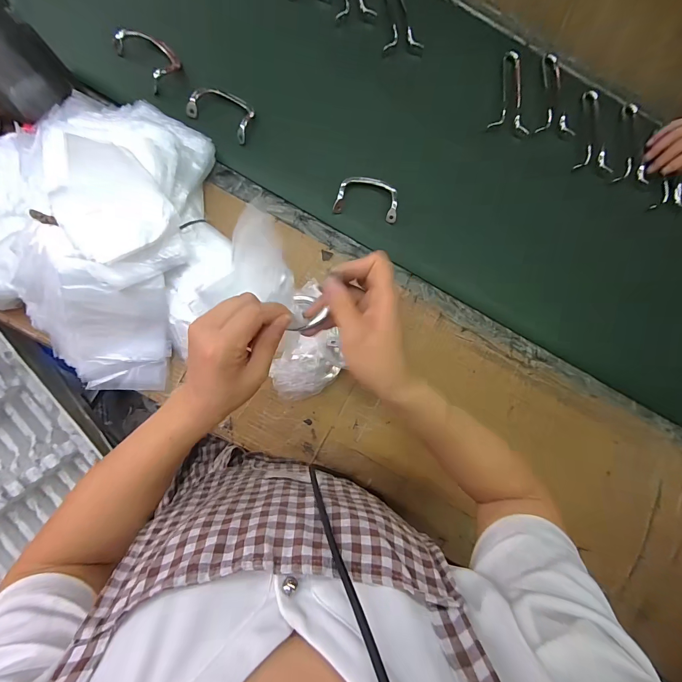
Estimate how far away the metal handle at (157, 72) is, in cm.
51.3
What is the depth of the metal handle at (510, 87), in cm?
57.8
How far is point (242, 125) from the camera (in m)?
0.49
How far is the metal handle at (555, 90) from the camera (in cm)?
58.4
